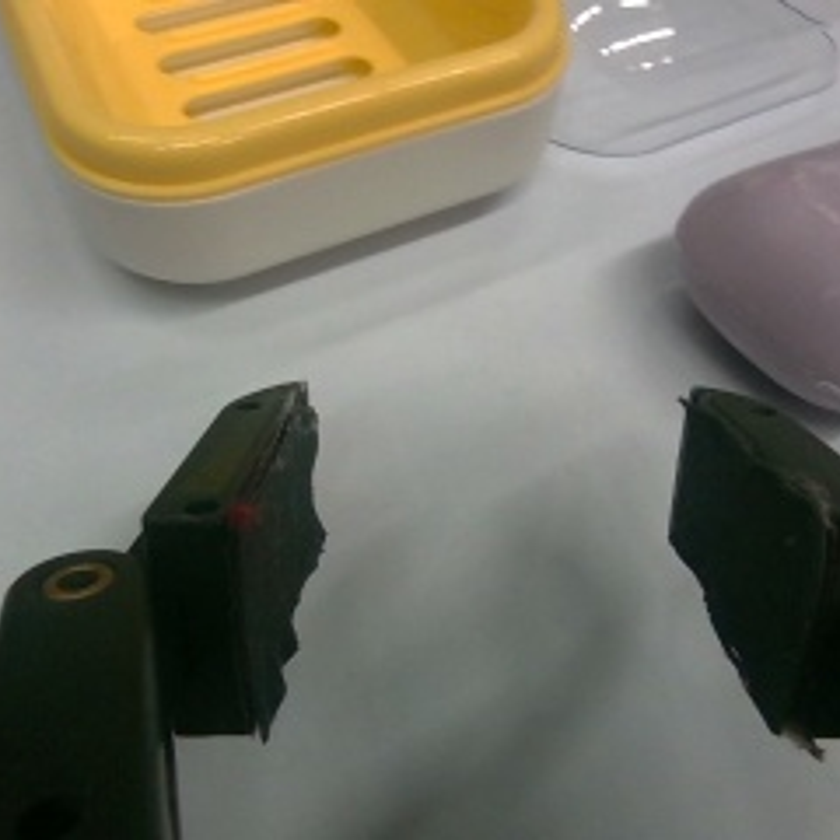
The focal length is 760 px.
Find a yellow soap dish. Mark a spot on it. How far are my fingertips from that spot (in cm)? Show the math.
Where the fingertips would meet: at (492, 470), depth ≈ 11.4 cm
Yellow soap dish: at (288, 106), depth ≈ 11.9 cm
Forward = object depth − fingertip depth = 11.9 − 11.4 = 0.5 cm
Right of the fingertips ≈ -3.1 cm
Down from the fingertips ≈ -5.7 cm
Straight-line distance = √(forward² + right² + down²) = √(0.5² + (-3.1)² + (-5.7)²) = 6.5 cm
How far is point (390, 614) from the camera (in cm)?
11.3
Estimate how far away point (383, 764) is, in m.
0.102
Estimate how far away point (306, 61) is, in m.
0.170
